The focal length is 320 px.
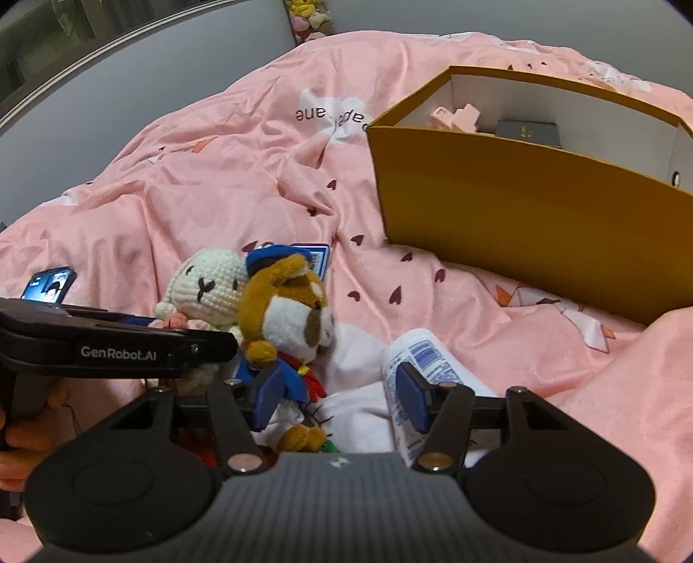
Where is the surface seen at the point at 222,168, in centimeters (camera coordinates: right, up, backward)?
(-14.9, 15.1, -34.6)

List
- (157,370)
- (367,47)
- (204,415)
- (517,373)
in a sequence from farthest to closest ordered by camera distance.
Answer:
(367,47)
(517,373)
(157,370)
(204,415)

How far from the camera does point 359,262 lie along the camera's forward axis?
0.259 m

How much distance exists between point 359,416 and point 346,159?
0.289 metres

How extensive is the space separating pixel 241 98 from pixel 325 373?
19.18 inches

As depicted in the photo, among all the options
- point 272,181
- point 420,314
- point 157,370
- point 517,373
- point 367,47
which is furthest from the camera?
point 367,47

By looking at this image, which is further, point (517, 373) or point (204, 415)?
point (517, 373)

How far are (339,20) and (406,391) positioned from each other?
2.338 m

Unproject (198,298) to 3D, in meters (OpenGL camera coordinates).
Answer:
(-0.093, -0.002, -0.187)

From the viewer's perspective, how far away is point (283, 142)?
1.370 feet

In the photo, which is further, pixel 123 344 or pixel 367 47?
pixel 367 47

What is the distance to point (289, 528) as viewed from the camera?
0.038 meters

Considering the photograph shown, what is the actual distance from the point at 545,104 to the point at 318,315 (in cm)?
33.8

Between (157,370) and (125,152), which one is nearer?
(157,370)

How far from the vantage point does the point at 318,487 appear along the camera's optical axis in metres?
0.048

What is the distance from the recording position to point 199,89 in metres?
1.198

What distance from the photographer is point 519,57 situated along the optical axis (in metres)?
0.364

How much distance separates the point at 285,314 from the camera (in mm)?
169

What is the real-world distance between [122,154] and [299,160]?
40.7 centimetres

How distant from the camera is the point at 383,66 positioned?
0.408 metres

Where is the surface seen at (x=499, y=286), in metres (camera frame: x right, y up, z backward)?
(0.111, 0.006, -0.217)

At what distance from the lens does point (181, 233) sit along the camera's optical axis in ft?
0.830

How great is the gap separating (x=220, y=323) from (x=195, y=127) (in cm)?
41.5
